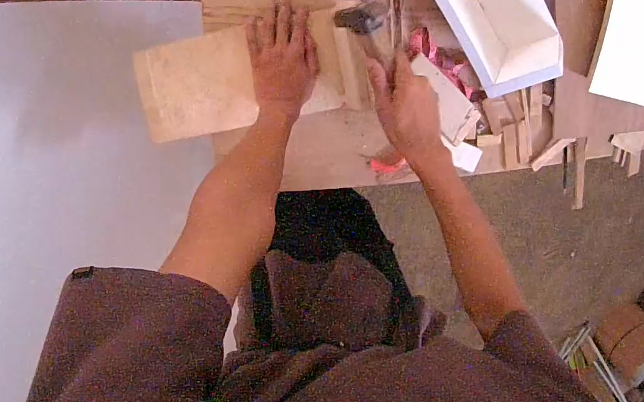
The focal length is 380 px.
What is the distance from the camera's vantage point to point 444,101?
576 mm

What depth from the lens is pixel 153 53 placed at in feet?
1.674

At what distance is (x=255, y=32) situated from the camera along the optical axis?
1.659ft

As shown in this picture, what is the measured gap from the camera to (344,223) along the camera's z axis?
585 mm

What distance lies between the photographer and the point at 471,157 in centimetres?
62.5

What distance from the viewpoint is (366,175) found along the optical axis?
2.062 feet

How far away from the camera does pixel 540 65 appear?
1.468 ft
